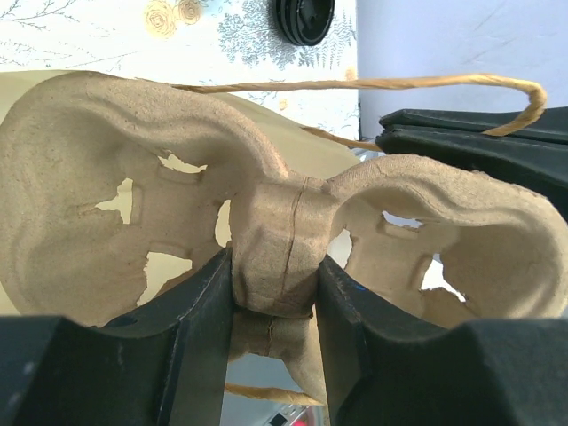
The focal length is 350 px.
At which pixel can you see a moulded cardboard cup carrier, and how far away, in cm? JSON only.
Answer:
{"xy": [275, 253], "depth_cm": 12.1}

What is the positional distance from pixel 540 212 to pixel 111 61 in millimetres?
387

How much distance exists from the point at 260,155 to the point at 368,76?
637 millimetres

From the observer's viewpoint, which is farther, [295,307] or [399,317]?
[295,307]

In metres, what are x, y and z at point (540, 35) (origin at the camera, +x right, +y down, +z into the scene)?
(0.363, -0.249, 0.476)

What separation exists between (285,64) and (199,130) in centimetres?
45.2

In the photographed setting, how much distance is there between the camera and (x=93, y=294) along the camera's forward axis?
0.150 m

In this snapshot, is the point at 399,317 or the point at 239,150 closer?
the point at 399,317

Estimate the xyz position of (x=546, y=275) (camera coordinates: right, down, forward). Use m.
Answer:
(0.105, 0.023, 0.134)

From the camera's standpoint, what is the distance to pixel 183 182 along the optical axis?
0.495 feet

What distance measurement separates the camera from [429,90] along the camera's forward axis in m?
0.600

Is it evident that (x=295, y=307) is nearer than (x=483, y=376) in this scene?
No

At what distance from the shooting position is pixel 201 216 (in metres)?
0.157

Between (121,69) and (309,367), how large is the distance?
360 mm

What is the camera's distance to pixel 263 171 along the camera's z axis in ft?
0.382

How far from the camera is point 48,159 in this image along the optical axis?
0.124 metres

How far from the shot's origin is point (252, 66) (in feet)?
1.571

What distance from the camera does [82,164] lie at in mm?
134
